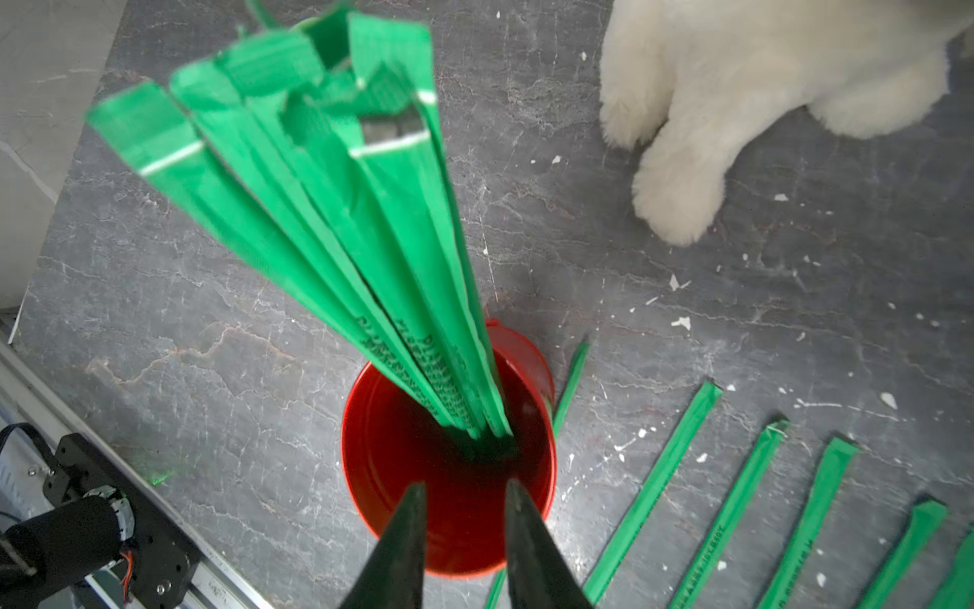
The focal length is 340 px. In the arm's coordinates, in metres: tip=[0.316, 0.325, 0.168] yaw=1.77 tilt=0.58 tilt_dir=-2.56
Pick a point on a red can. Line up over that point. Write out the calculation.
Red can: pixel (380, 448)
Going straight down, the gripper lands at: (522, 396)
Offset right in the image ≈ -0.062 m
Offset up in the image ≈ -0.011 m
Image right, in the arm's axes = (cos(yaw), sin(yaw)) = (cos(1.77), sin(1.77)) = (-0.198, 0.980)
Image up, in the arm's axes = (-sin(yaw), cos(yaw)) = (-0.980, -0.198)
Move = offset right * image right + offset up * image up = -0.062 * (-0.198, 0.980) + (-0.011) * (-0.980, -0.198) = (0.023, -0.059) m
New position = tip + move = (0.316, 0.325) + (0.023, -0.059) = (0.339, 0.266) m
Distance to move = sqrt(0.023^2 + (-0.059)^2) = 0.063 m
Lined up already (within 0.02 m)? 0.063 >= 0.02, so no
